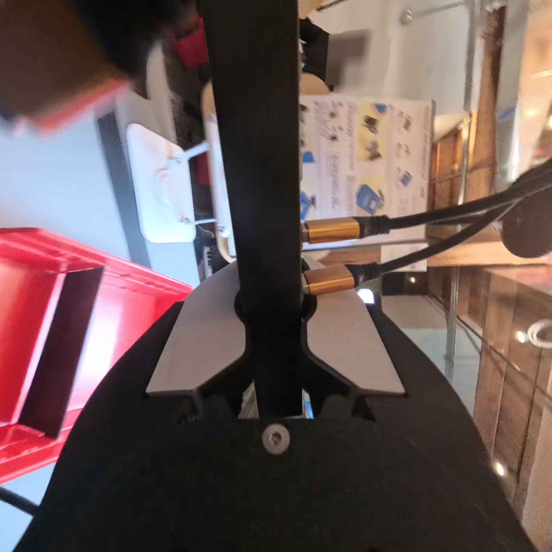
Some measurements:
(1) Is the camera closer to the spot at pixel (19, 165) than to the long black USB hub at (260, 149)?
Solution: No.
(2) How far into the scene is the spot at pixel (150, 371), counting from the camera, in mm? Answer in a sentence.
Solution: The depth of the spot at pixel (150, 371) is 67 millimetres.
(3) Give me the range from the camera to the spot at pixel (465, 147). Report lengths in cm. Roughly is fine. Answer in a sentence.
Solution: From the lens, the spot at pixel (465, 147) is about 356 centimetres away.
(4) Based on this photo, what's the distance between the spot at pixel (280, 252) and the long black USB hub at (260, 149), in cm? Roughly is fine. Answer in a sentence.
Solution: The Euclidean distance from the spot at pixel (280, 252) to the long black USB hub at (260, 149) measures 3 centimetres.
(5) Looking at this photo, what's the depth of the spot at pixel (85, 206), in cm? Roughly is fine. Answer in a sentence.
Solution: The z-distance from the camera to the spot at pixel (85, 206) is 35 centimetres.
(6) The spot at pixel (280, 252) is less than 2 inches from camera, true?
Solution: No.
